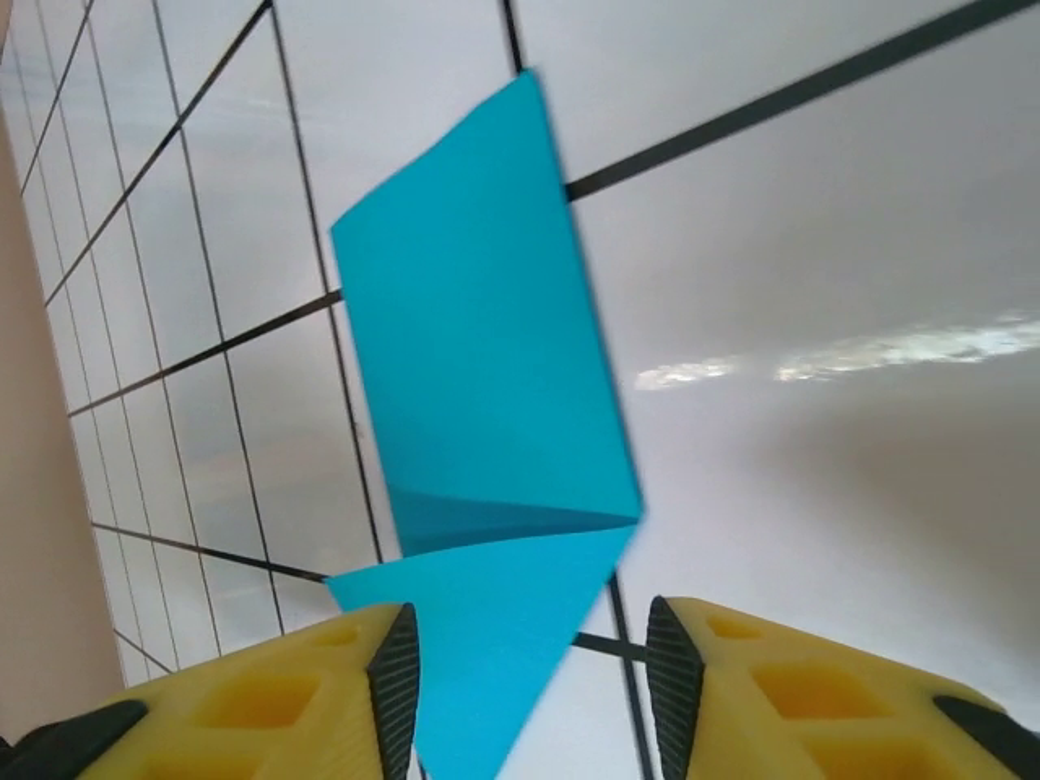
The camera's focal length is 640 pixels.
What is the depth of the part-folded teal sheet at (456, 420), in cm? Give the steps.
Physical size ~ 15.2 cm
Edges: (398, 172), (526, 719)
Apparent size = sqrt((526 - 398)**2 + (719 - 172)**2) = 562 px
Distance from the camera = focal length * physical size / apparent size = 640 * 15.2 / 562 = 17.3 cm
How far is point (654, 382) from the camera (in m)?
0.127
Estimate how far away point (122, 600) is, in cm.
54.0
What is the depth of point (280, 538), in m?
0.272
